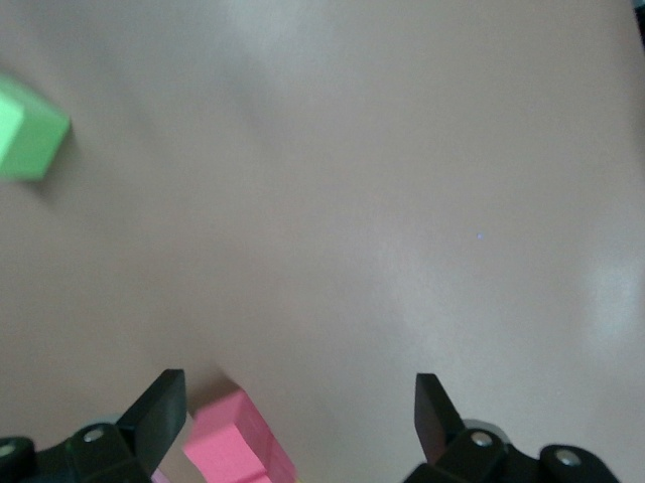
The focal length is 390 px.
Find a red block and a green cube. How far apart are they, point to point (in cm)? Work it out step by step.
Red block: at (237, 444), depth ≈ 37.3 cm
Green cube: at (25, 131), depth ≈ 30.9 cm
Gap across the image ≈ 32.2 cm
Depth gap = 37.3 − 30.9 = 6.4 cm
Straight-line distance = √(gap across the image² + depth gap²) = √(32.2² + 6.4²) = 32.8 cm
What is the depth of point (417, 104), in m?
0.369
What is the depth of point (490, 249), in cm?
40.7
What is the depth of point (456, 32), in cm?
35.6
